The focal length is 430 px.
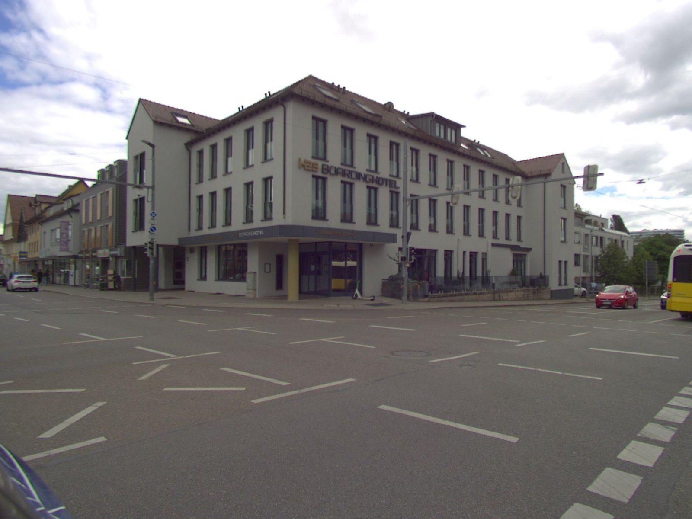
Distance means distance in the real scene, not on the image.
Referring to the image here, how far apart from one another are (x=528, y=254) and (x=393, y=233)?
17.1 metres

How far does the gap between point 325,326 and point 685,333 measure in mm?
11310

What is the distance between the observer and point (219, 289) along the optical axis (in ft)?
92.6

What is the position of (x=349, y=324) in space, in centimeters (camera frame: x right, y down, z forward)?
(13, 206, 1404)

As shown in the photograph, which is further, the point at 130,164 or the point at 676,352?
the point at 130,164

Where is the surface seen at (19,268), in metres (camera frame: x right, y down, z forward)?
(-53.91, 1.48, 73.50)

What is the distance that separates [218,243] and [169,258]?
11315 mm

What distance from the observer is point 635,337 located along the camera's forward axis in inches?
451

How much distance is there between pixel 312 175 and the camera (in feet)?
76.9

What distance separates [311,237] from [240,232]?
6.44 m

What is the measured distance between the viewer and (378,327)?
1331cm

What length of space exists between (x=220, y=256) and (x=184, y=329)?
1699 centimetres

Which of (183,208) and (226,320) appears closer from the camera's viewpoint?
(226,320)

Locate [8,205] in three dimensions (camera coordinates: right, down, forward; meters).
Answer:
(-62.26, -9.75, 82.15)

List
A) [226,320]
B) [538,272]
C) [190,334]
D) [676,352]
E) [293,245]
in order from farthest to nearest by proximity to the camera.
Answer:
[538,272] > [293,245] > [226,320] > [190,334] > [676,352]

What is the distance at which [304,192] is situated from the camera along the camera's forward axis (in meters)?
23.1

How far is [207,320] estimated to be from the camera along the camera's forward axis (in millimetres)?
15631

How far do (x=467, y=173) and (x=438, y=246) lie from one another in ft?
24.3

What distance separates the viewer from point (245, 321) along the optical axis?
50.1 ft

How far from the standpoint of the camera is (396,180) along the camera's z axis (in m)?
28.5

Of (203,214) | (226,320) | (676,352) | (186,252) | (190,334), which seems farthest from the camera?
(186,252)

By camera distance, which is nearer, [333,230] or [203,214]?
[333,230]

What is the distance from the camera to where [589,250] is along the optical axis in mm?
58463
